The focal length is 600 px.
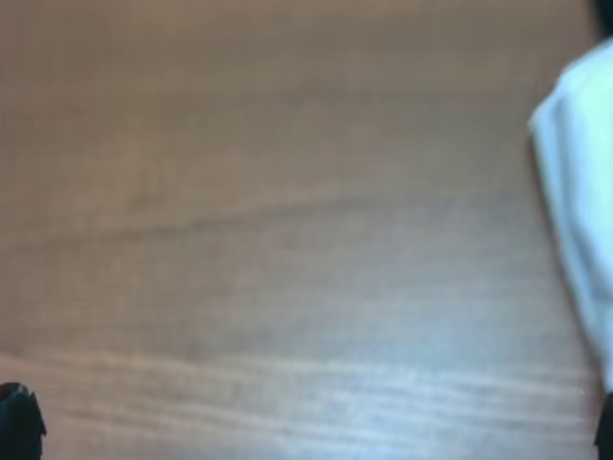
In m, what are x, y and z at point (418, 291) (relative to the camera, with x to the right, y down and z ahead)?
(0.074, 0.040, 0.395)

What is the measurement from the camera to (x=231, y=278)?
1.390 feet

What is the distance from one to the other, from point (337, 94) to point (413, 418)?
24.7 centimetres

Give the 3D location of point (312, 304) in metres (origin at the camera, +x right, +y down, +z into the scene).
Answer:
(0.004, 0.050, 0.405)

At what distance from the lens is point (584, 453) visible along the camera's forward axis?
0.339 meters

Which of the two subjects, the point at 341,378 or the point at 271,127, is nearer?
the point at 341,378

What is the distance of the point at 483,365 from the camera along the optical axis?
369 mm

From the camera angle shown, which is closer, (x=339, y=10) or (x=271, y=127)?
(x=271, y=127)

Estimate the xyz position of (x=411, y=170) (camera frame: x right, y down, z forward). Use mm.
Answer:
(76, -44, 430)

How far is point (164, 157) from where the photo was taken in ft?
1.558

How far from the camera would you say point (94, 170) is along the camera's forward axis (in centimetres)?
48.3

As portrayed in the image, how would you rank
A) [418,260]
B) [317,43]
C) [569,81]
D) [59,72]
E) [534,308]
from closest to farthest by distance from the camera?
[569,81]
[534,308]
[418,260]
[317,43]
[59,72]

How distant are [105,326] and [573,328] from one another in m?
0.312

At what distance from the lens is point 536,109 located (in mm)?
431

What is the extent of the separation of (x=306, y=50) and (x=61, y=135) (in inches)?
8.60

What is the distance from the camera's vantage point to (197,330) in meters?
0.413

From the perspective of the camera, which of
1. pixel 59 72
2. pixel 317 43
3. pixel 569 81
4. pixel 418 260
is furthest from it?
pixel 59 72

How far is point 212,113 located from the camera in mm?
484

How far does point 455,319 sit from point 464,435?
0.070 m

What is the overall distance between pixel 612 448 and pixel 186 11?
0.523 m

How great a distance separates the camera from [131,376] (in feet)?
1.343

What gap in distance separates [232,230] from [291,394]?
125 mm

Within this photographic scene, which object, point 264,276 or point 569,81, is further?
point 264,276
